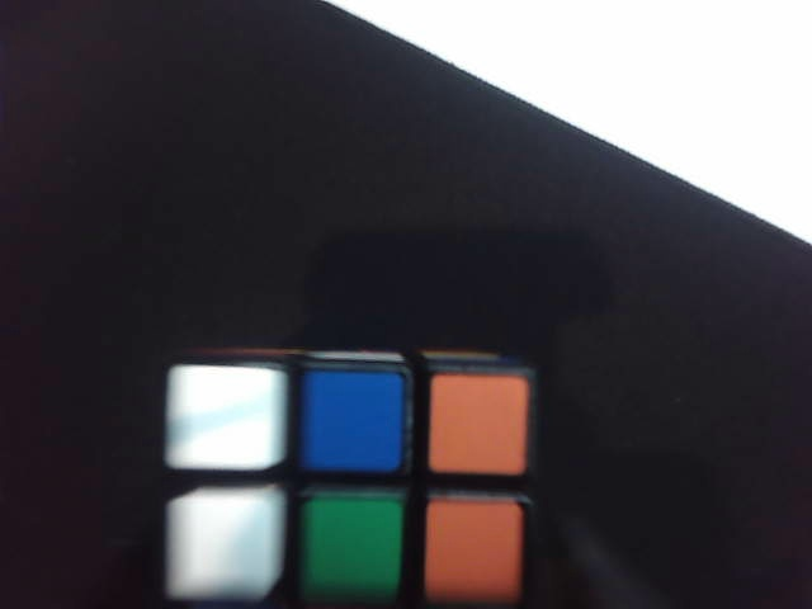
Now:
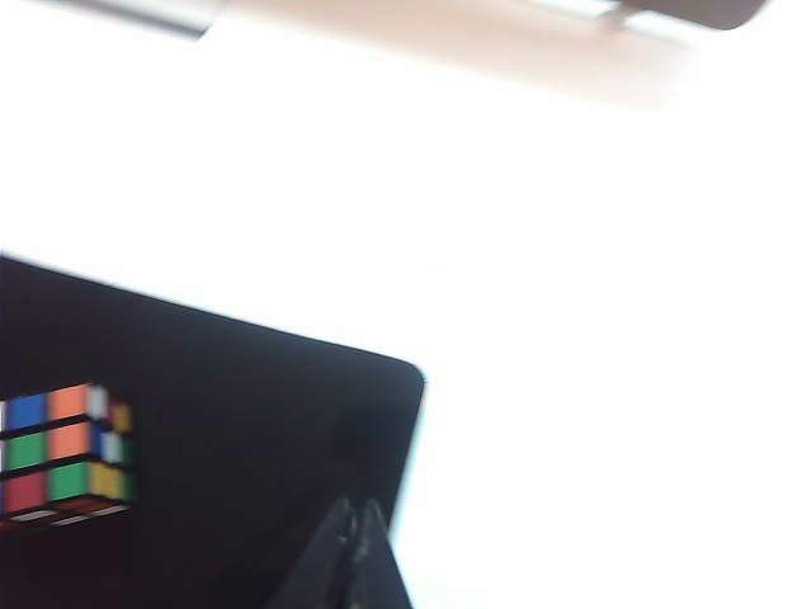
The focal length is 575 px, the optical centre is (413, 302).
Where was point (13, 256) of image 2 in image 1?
out of view
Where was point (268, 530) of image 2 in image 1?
out of view
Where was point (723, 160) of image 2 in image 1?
out of view
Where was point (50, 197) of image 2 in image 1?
out of view
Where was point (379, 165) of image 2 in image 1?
out of view
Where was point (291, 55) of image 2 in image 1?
out of view
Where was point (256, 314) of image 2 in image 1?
[716, 182]
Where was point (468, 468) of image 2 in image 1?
out of view
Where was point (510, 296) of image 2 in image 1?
out of view
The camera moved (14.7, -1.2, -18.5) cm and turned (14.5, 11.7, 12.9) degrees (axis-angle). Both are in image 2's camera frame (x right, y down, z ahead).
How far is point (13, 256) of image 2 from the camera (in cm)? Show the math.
Match in image 1: out of view, so can't triangulate
Depth by eye ≈ 37.0 cm
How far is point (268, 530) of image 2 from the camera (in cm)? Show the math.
Match in image 1: out of view, so can't triangulate
Depth by eye ≈ 32.1 cm
